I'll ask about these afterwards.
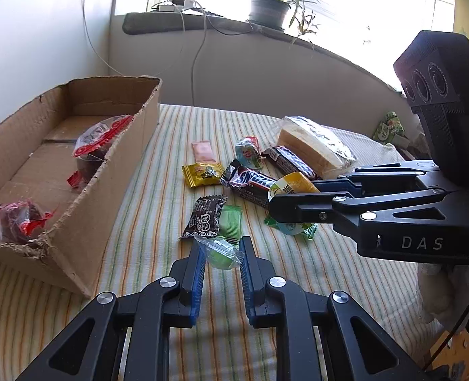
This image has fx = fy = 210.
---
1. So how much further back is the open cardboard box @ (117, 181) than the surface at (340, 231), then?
0.040 m
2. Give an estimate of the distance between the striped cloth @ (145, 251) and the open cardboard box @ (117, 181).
0.054 m
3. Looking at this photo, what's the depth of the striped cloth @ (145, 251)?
0.130 m
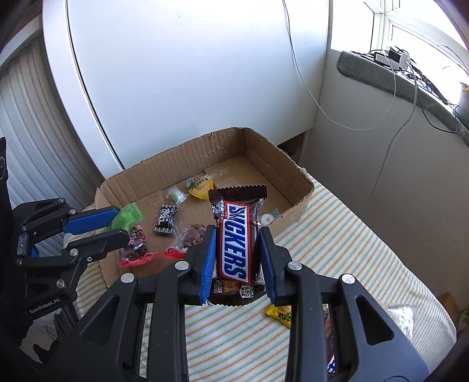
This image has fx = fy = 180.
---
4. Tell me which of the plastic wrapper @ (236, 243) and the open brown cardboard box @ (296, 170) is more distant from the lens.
The open brown cardboard box
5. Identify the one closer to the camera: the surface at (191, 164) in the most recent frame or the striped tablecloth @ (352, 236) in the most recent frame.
The striped tablecloth @ (352, 236) in the most recent frame
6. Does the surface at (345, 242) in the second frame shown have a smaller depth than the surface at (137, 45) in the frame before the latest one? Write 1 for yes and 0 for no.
1
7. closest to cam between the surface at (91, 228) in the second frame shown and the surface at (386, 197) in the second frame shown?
The surface at (91, 228) in the second frame shown
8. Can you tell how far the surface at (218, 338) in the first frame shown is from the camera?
0.099 m
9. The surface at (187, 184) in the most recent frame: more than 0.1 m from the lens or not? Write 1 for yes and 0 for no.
1
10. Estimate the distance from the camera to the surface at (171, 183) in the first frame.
0.188 m
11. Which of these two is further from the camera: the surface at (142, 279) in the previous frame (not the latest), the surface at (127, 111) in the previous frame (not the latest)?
The surface at (127, 111) in the previous frame (not the latest)
